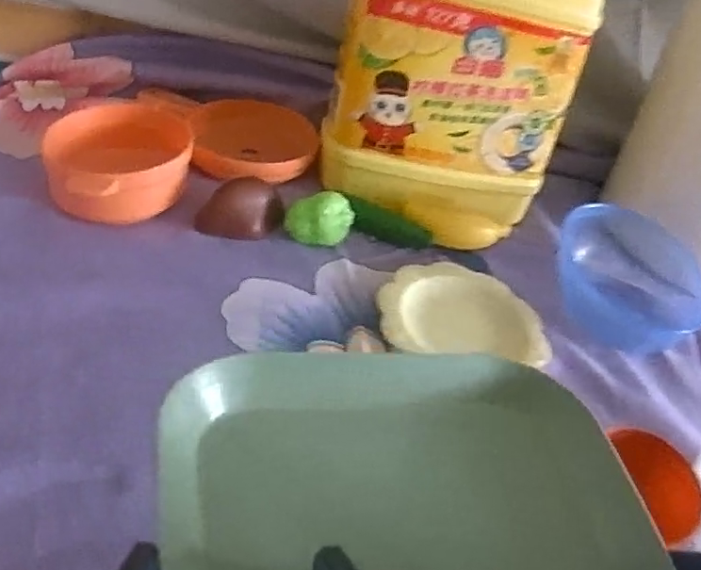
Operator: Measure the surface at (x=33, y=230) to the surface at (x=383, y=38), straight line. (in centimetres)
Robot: 23.1
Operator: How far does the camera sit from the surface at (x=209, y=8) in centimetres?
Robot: 47.3
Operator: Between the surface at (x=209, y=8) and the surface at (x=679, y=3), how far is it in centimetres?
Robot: 38.6
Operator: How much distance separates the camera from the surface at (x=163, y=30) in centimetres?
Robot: 48.7
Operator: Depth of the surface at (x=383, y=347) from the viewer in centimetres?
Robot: 36.5
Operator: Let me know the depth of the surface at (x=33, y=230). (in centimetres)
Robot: 38.0
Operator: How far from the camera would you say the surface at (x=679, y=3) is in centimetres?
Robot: 51.9
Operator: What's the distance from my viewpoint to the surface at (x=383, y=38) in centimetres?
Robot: 38.9
